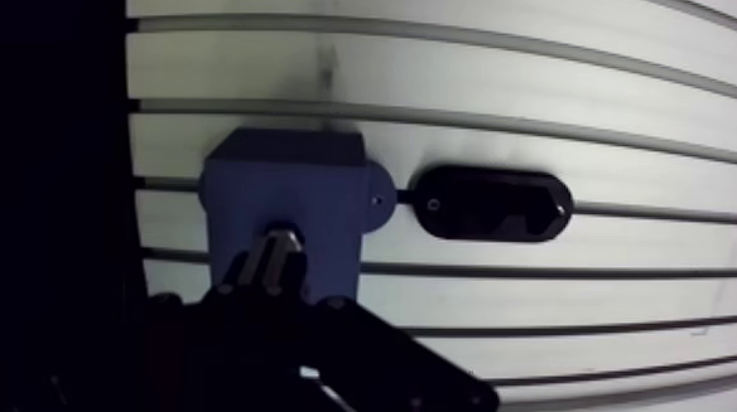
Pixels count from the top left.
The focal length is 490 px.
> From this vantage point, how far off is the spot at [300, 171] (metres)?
0.215
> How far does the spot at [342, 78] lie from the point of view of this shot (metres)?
0.268
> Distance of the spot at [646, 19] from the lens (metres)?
0.258
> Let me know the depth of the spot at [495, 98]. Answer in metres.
0.276
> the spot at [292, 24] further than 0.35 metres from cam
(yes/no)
No
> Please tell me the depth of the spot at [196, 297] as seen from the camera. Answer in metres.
0.316
